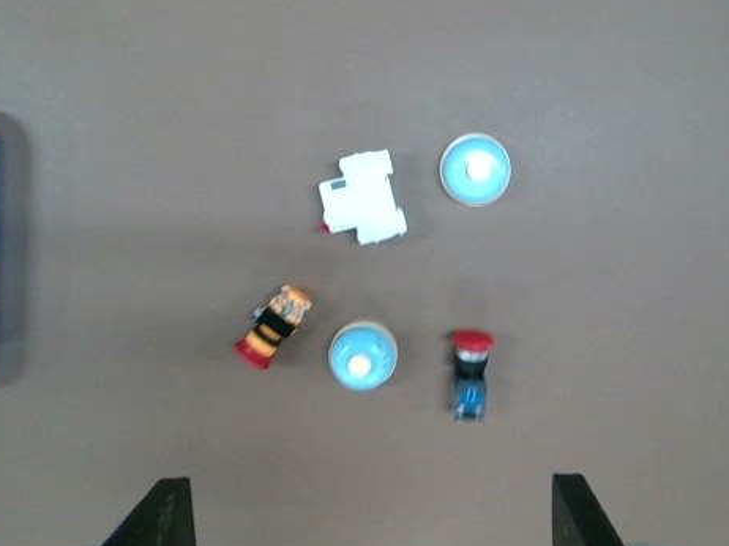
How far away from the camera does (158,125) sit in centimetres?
57.0

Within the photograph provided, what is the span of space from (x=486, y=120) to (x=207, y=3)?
0.887 ft

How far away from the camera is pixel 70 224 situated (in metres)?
0.591

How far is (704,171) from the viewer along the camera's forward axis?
1.767 feet

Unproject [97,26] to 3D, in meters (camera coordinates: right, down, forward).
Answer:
(-0.239, -0.222, 0.560)

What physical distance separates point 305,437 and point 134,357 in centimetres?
18.2

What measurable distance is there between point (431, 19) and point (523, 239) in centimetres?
21.5

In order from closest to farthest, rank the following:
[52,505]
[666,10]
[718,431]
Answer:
[666,10]
[718,431]
[52,505]

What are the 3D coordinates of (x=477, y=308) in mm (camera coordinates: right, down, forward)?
(108, 34, 576)

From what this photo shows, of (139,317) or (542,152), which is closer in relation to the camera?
(542,152)

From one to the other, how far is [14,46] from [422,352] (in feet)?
1.524

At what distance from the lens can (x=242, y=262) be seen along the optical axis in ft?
1.920

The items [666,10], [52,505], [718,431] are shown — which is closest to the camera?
[666,10]

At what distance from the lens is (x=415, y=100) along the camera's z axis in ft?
1.804

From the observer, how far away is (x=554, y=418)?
1.925 ft

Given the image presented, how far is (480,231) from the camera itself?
1.850ft

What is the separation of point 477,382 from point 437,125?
23.8 cm

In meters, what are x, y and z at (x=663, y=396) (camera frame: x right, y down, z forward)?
(0.292, 0.121, 0.575)

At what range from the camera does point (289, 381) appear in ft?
1.970

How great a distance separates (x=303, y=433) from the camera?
608 mm

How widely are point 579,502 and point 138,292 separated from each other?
0.537 meters
